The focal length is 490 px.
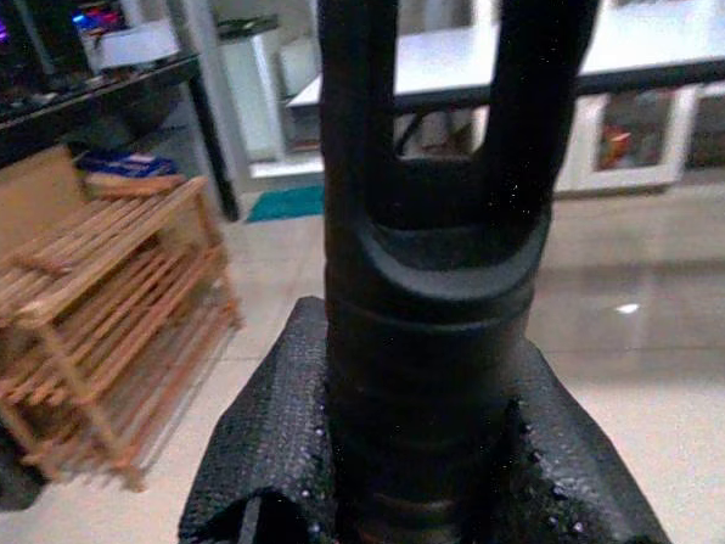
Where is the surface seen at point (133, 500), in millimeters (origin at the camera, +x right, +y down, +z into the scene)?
(-449, 448, 962)

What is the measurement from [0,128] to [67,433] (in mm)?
639

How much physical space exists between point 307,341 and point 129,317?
1121mm

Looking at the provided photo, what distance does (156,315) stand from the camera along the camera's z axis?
1.03 m

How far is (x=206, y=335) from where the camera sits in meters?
1.30

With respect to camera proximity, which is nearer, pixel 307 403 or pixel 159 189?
pixel 307 403

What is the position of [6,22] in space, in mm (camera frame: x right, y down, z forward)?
(-764, -535, 1065)

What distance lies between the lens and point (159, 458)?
1039 mm

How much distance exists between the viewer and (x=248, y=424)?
0.06 metres

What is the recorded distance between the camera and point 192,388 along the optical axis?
120.5cm

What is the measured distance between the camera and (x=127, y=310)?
110.0 cm

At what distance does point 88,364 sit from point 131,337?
0.09m

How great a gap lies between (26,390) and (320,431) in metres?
1.05

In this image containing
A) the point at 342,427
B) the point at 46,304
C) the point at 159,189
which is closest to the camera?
the point at 342,427

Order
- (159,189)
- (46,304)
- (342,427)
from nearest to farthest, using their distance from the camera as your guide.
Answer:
(342,427), (46,304), (159,189)

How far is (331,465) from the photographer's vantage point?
6.1 centimetres

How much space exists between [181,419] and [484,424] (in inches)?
46.87

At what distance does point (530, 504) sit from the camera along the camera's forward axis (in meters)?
0.06

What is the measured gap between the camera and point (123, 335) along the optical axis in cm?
103.8

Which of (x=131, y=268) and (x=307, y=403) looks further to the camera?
(x=131, y=268)

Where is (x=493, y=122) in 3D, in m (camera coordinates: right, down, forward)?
(0.016, -0.018, 0.061)

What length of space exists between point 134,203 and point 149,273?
0.18 m

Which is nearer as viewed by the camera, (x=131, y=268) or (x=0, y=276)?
(x=0, y=276)
